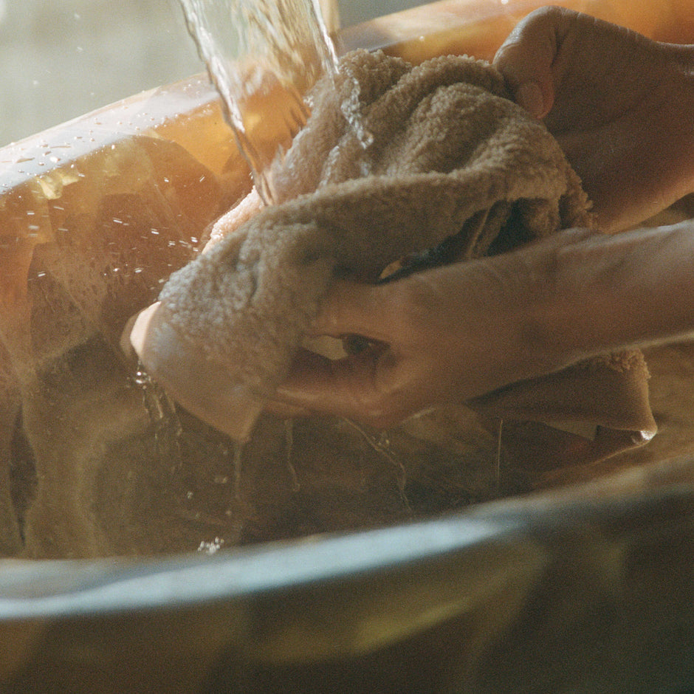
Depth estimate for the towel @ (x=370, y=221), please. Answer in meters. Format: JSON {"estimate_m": 0.452}
